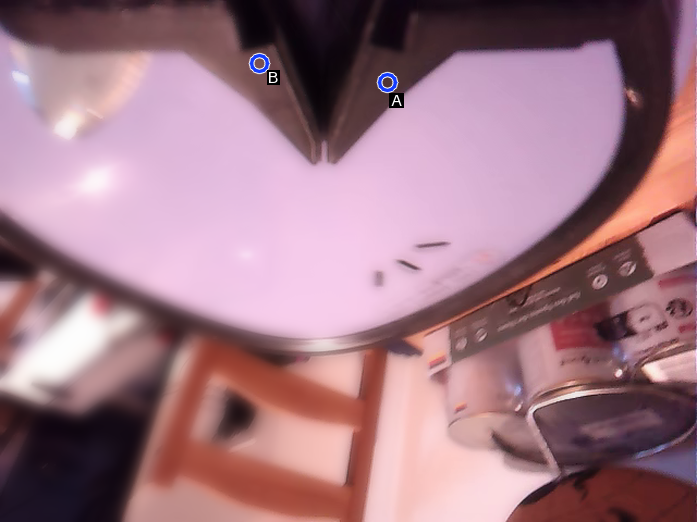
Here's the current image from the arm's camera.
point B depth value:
81 mm
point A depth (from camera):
89 mm
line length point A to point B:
23 mm
